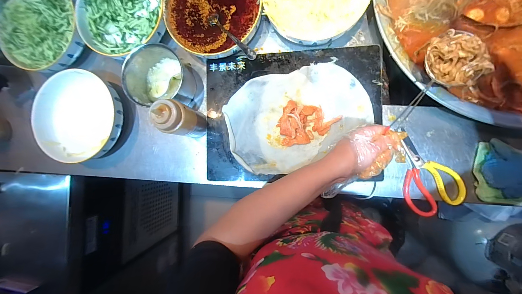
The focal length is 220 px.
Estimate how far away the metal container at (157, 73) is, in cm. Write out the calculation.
Endpoints: (121, 80), (201, 80)
Actual span ≈ 18.9 cm
Span in the image = 201 - 121 = 80 px
Distance = focal length · actual span / span in the image = 220 · 18.9 / 80 = 52.0 cm
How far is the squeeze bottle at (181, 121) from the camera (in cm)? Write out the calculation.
Endpoints: (148, 112), (206, 121)
Actual span ≈ 12.2 cm
Span in the image = √((206 - 148)² + (121 - 112)²) = 59 px
Distance = focal length · actual span / span in the image = 220 · 12.2 / 59 = 45.5 cm
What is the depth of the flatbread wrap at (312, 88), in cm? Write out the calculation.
Endpoints: (228, 135), (371, 102)
Actual span ≈ 33.0 cm
Span in the image = √((371 - 228)² + (135 - 102)²) = 147 px
Distance = focal length · actual span / span in the image = 220 · 33.0 / 147 = 49.4 cm
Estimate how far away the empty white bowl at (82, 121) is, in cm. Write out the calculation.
Endpoints: (76, 68), (76, 163)
Actual span ≈ 24.5 cm
Span in the image = 163 - 68 = 95 px
Distance = focal length · actual span / span in the image = 220 · 24.5 / 95 = 56.7 cm
